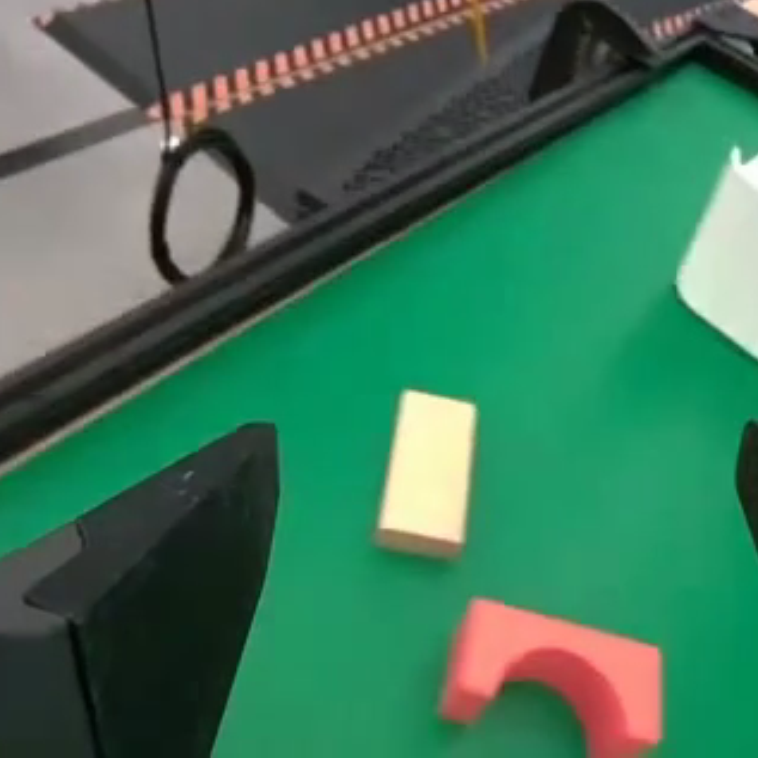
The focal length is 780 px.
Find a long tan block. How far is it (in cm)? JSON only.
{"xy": [424, 505], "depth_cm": 27.4}
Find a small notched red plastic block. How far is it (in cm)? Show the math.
Location: (515, 646)
Edge pixels: (453, 655), (661, 710)
Size in the image = sqrt((661 - 453)^2 + (710 - 655)^2) = 215 px
Real size: about 6.4 cm
Distance from the camera = focal length * real size / size in the image = 780 * 6.4 / 215 = 23.2 cm
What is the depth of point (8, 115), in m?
1.646
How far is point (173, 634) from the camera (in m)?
0.075
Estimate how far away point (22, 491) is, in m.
0.262
